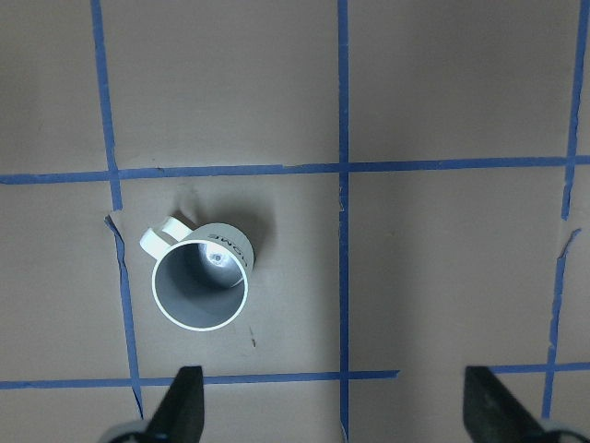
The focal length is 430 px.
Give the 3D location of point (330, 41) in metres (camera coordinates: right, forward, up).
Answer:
(0.033, 0.424, 0.180)

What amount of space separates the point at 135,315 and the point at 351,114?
0.320 meters

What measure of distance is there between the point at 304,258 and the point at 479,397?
337mm

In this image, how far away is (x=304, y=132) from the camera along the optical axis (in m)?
0.440

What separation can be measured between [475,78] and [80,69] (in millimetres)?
396

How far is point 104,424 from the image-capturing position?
499 mm

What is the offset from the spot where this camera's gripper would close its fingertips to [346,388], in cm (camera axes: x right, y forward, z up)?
(4.4, 33.5, -13.3)

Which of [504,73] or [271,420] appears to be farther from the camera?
[271,420]

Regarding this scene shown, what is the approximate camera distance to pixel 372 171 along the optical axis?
0.449 m

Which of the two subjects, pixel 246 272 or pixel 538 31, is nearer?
pixel 246 272

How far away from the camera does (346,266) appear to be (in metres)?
0.468

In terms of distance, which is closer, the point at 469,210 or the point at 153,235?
the point at 153,235

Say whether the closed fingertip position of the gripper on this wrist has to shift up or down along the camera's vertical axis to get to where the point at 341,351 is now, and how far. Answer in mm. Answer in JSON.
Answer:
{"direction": "down", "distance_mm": 88}

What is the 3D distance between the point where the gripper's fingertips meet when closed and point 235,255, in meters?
0.222

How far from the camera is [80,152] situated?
0.440m

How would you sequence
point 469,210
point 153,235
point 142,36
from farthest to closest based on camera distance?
point 469,210
point 142,36
point 153,235

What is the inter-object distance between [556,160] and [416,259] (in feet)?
0.588

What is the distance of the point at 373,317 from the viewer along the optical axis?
0.479 metres

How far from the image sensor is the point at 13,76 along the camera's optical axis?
425mm

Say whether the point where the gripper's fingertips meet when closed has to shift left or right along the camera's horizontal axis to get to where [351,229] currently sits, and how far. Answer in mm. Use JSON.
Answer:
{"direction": "right", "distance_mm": 46}

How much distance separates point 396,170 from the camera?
1.473 feet

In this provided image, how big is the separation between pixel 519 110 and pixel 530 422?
0.405m

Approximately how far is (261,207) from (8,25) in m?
0.304

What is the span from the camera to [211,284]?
0.467 meters

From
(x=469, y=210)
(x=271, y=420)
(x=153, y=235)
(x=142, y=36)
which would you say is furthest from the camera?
(x=271, y=420)

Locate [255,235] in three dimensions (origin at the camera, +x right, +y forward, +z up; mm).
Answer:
(-45, 460, -13)

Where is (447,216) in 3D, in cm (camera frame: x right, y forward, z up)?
(16.1, 45.9, 0.7)
